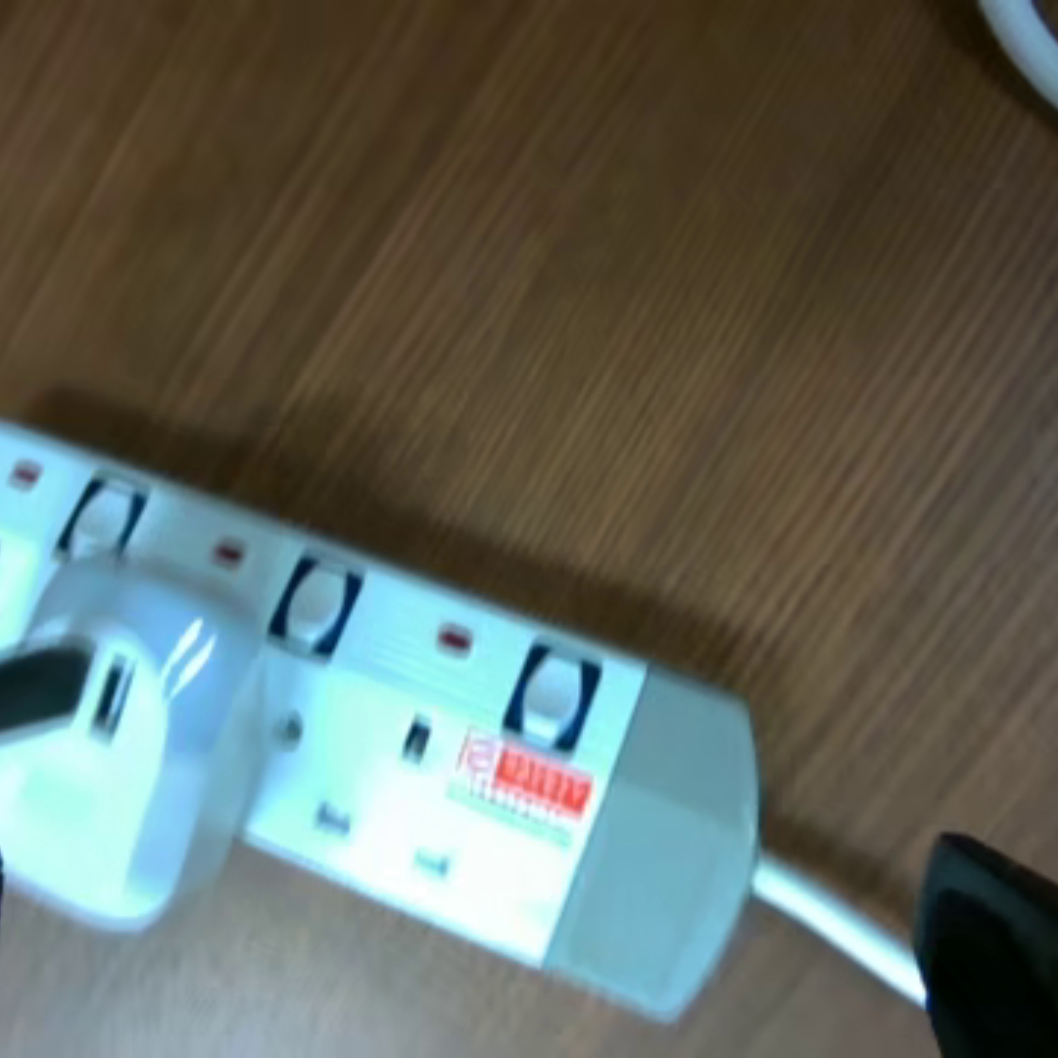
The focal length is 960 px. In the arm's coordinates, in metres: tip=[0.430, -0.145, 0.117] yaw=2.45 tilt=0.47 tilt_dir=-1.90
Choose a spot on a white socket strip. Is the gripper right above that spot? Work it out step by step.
White socket strip: at (509, 777)
Spot straight below the gripper: (549, 702)
Offset right in the picture ≈ -0.008 m
Offset up in the picture ≈ -0.015 m
Picture right, in the arm's axes = (cos(yaw), sin(yaw)) = (cos(2.45), sin(2.45)) = (-0.770, 0.638)
Picture up, in the arm's axes = (-sin(yaw), cos(yaw)) = (-0.638, -0.770)
Move = offset right × picture right + offset up × picture up = -0.008 × (-0.770, 0.638) + (-0.015) × (-0.638, -0.770) = (0.016, 0.006) m
New position = tip + move = (0.430, -0.145) + (0.016, 0.006) = (0.446, -0.139) m
Distance to move = √(0.016² + 0.006²) = 0.017 m
Lined up (within 0.02 m)? 0.017 < 0.02, so yes
